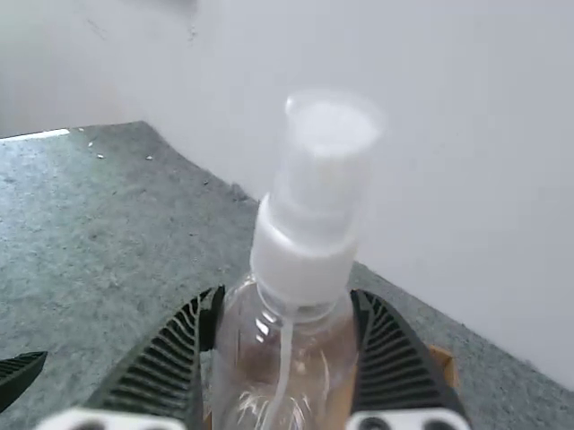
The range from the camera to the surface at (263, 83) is 0.528 m.
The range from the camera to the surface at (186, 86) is 0.612 m.
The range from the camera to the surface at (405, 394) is 0.082 m.
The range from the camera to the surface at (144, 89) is 0.672 m.
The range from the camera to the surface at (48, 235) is 0.434 m.
